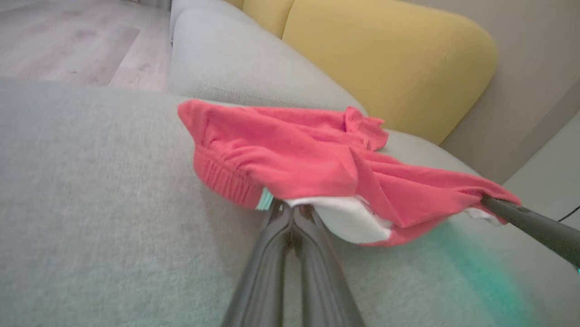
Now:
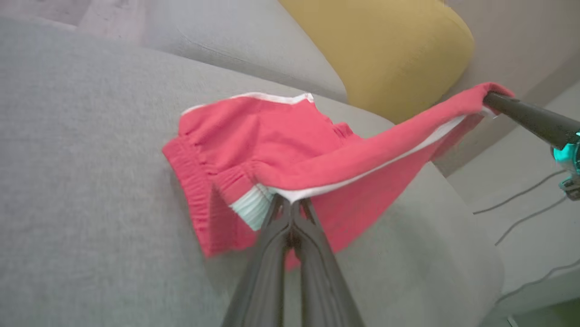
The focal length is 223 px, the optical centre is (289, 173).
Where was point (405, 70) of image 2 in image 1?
[428, 84]
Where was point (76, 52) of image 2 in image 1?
[88, 102]
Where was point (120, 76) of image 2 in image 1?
[133, 121]
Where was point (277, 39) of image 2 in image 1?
[291, 73]
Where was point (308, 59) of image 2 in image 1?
[324, 88]
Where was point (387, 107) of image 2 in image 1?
[415, 125]
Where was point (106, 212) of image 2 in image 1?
[103, 295]
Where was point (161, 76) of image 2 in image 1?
[178, 117]
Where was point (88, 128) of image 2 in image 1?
[90, 182]
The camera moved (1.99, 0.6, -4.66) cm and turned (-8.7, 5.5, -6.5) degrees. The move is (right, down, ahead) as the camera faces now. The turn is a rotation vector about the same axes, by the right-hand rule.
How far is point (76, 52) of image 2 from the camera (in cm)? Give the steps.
Match in image 1: (88, 102)
Lens distortion: too large to triangulate
Depth ≈ 22.6 cm
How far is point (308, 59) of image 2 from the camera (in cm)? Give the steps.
Match in image 1: (324, 88)
Lens distortion: small
Corrected for the turn = (324, 88) rotated by (8.7, -5.5, 6.5) degrees = (316, 52)
Parallax in x = 316 − 308 = 8 px, too small to triangulate
Depth ≈ 66.2 cm
